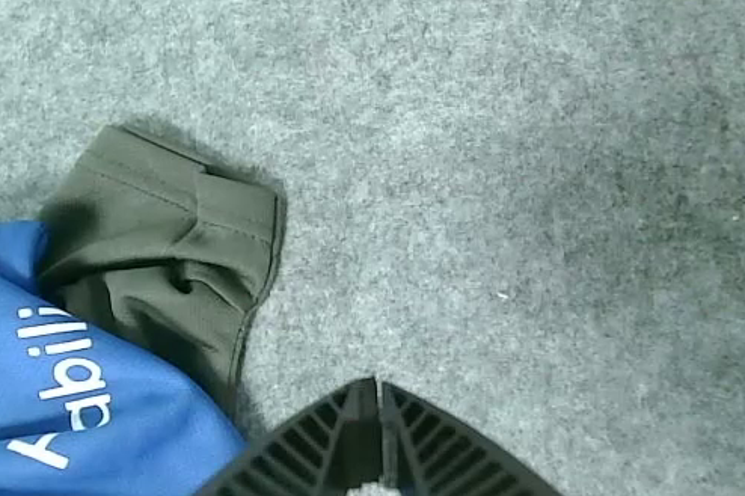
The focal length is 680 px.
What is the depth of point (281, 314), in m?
0.234
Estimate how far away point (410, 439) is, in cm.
11.1
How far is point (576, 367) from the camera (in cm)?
21.5
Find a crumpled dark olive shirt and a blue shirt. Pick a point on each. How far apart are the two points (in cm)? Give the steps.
Crumpled dark olive shirt: at (165, 243), depth ≈ 22.5 cm
Blue shirt: at (59, 493), depth ≈ 20.2 cm
Difference across the image ≈ 7.9 cm
Depth difference = 22.5 - 20.2 = 2.3 cm
Distance = √(difference across the image² + depth difference²) = √(7.9² + 2.3²) = 8.2 cm
